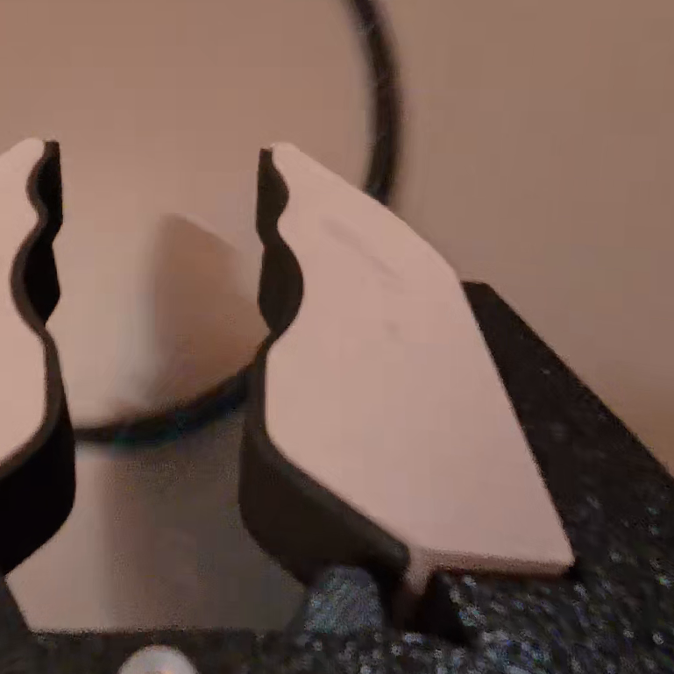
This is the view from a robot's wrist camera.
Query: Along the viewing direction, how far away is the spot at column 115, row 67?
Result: 18.3 cm
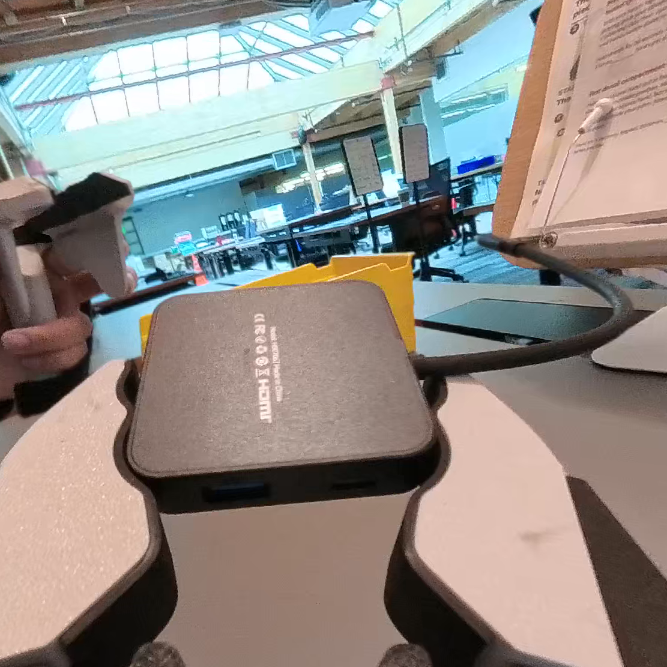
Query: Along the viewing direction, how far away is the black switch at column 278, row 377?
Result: 10.4 cm
